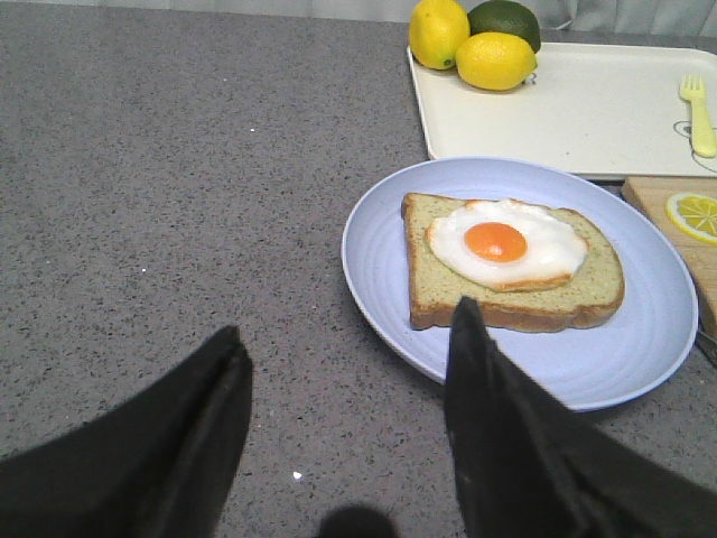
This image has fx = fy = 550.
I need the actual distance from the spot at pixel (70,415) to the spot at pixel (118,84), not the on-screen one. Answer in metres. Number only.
0.380
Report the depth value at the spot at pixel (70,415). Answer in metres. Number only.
0.297
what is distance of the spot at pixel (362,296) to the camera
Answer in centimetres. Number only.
34.1
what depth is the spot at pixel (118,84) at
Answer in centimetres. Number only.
56.4
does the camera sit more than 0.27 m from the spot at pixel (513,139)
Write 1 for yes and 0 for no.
1
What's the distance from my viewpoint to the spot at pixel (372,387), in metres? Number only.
0.319
